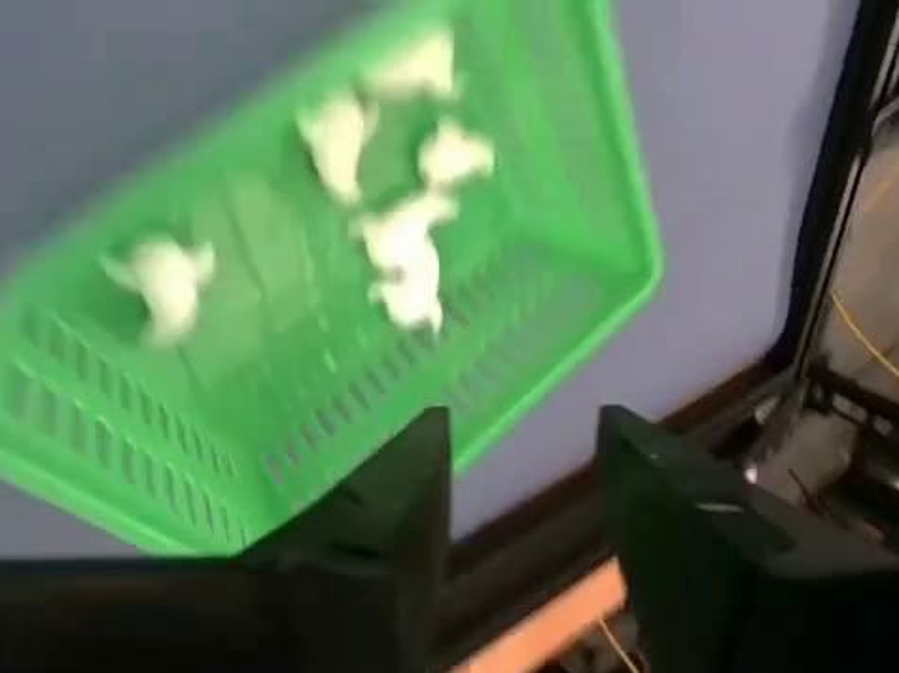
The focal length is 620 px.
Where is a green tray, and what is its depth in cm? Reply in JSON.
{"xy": [186, 441], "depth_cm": 17.1}
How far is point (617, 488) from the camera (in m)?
0.10
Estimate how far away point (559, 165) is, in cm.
18.3
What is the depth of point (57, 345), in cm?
14.3
